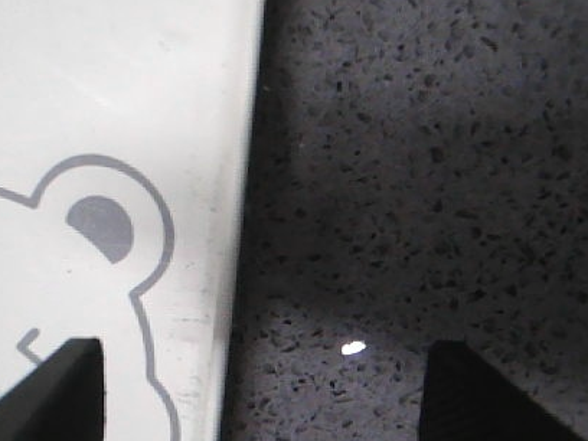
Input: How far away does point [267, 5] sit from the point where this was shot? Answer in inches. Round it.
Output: Close to 6 inches.
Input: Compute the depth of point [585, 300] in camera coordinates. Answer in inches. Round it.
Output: Its depth is about 6 inches.
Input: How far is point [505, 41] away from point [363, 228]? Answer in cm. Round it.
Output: Roughly 5 centimeters.
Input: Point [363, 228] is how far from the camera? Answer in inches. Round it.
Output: That's 6 inches.
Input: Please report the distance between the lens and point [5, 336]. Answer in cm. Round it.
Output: Looks like 18 centimeters.
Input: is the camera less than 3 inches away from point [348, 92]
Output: no
